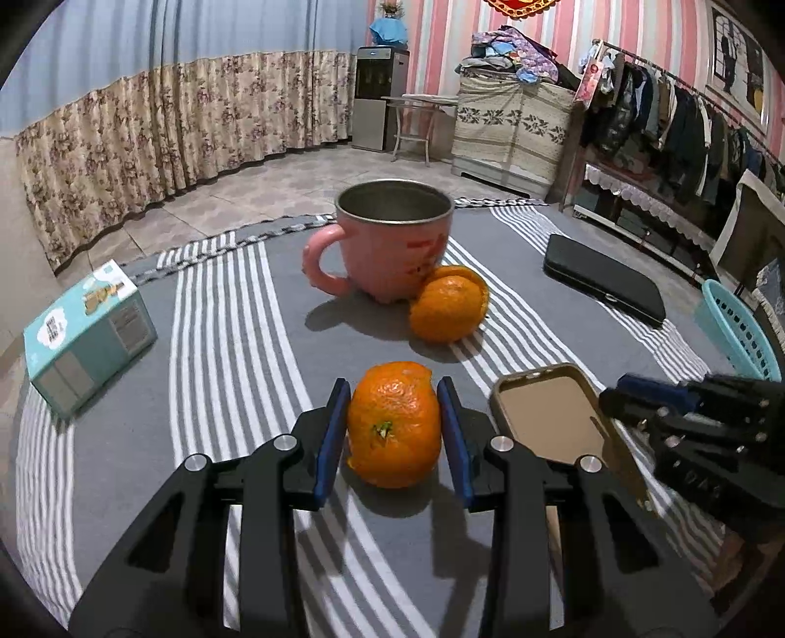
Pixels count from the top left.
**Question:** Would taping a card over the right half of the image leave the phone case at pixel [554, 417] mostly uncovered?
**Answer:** no

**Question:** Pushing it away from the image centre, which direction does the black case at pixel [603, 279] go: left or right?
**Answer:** right

